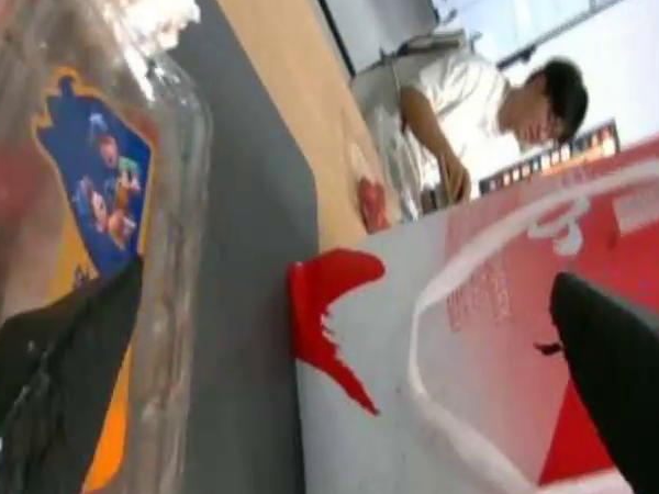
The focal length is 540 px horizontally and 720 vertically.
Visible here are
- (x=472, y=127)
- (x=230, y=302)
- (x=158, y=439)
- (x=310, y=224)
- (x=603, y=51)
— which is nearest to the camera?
(x=158, y=439)

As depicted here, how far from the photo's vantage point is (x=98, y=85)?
0.261 metres

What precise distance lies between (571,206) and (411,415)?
0.116m

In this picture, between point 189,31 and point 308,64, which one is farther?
point 308,64

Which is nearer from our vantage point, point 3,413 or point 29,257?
point 3,413

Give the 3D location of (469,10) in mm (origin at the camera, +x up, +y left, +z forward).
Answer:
(1015, -798, 3166)

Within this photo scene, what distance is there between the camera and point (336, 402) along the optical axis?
334 mm

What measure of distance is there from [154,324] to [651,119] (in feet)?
11.677

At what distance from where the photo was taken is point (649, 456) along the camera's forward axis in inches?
3.75

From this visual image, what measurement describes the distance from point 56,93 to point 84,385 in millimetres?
175

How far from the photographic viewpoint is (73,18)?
257 millimetres

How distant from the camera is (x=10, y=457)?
0.071 m

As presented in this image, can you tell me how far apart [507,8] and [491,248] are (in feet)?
10.491

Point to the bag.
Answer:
(568, 407)

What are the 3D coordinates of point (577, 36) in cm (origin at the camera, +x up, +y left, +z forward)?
(84.2, -132.3, 297.0)

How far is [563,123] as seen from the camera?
6.733 feet

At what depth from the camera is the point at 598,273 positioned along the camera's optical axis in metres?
0.261

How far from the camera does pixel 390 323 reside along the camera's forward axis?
0.331 meters
